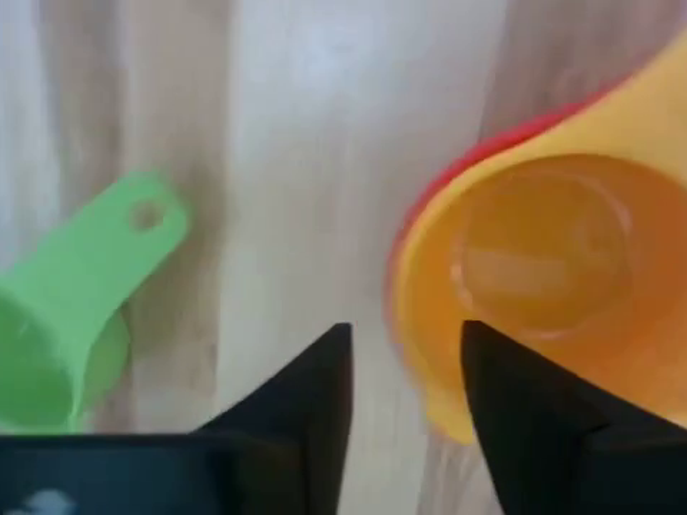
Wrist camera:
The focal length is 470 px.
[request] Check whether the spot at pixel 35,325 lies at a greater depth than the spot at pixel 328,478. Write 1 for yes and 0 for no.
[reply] 1
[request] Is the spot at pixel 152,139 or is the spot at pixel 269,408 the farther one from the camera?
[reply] spot at pixel 152,139
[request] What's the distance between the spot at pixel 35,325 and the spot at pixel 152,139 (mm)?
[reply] 101
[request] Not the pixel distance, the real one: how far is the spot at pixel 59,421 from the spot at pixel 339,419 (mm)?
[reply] 167
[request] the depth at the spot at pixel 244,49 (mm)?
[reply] 161
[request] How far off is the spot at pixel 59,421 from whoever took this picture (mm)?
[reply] 195
